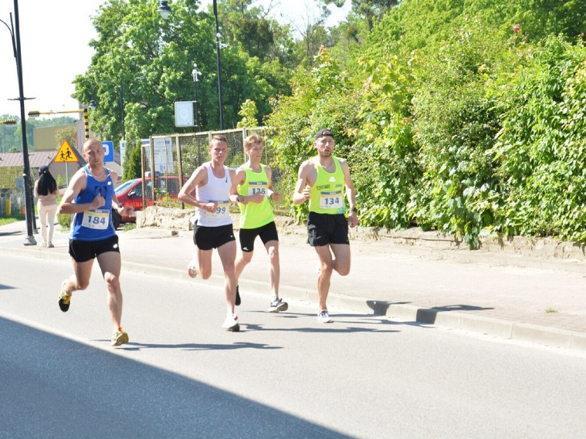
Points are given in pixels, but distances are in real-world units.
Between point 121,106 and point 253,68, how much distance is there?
15.8 m

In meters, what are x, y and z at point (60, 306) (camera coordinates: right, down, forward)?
(-2.32, 0.87, 9.32)

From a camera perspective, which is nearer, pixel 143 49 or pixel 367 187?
pixel 367 187

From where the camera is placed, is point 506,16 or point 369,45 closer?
point 506,16

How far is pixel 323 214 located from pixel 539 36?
36255mm

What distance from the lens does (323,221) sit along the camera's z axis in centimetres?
949

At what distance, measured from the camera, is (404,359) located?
750 cm

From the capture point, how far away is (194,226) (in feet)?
31.0

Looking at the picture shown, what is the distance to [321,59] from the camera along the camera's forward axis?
20.0 meters

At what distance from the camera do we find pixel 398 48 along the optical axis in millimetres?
43803

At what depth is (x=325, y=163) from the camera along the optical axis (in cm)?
961

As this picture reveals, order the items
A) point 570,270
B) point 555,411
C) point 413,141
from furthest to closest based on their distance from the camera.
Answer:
1. point 413,141
2. point 570,270
3. point 555,411

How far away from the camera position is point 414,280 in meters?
11.8

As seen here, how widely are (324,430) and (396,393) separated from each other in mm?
1055

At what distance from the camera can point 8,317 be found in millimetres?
10616

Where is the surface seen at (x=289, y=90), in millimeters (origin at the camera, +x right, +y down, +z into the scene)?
(-251, -10473, 76064)

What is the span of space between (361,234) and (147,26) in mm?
47274

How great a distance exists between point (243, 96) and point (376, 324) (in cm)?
5711

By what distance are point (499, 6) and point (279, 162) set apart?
2986 centimetres

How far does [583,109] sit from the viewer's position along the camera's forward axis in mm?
11443

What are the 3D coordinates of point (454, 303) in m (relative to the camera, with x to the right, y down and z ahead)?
(1.67, 0.87, 9.71)

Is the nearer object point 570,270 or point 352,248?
point 570,270

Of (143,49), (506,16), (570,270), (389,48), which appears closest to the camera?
(570,270)
